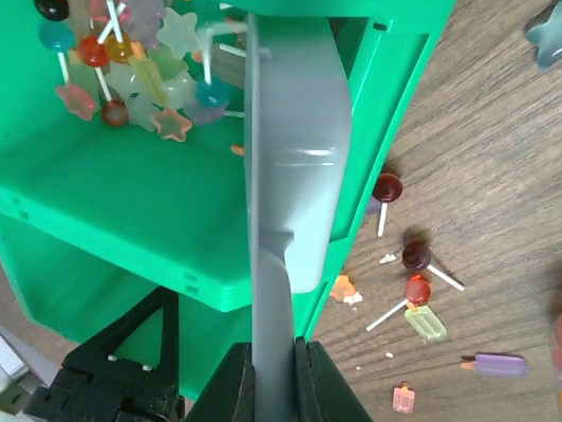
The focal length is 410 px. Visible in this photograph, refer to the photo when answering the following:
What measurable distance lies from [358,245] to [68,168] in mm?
156

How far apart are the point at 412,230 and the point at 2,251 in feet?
0.721

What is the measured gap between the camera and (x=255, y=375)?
3.19 inches

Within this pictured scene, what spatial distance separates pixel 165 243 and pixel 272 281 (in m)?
0.088

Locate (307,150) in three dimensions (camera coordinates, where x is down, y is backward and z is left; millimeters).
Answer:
(-14, -93, -6)

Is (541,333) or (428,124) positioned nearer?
(428,124)

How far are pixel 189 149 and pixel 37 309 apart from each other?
0.504 feet

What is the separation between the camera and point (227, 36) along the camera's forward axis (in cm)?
17.5

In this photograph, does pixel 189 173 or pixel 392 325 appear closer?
pixel 189 173

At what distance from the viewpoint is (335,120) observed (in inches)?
3.66

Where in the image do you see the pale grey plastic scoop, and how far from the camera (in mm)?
[288, 175], 97 mm

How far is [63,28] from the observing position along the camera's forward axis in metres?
0.188

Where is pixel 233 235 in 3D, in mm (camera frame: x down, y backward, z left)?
(11, -177, 20)

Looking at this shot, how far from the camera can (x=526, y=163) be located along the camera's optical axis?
0.574ft

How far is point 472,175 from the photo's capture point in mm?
186

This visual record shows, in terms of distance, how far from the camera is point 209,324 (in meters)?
0.278

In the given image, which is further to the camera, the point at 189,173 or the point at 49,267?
the point at 49,267

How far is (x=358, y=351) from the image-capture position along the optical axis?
29.6 centimetres
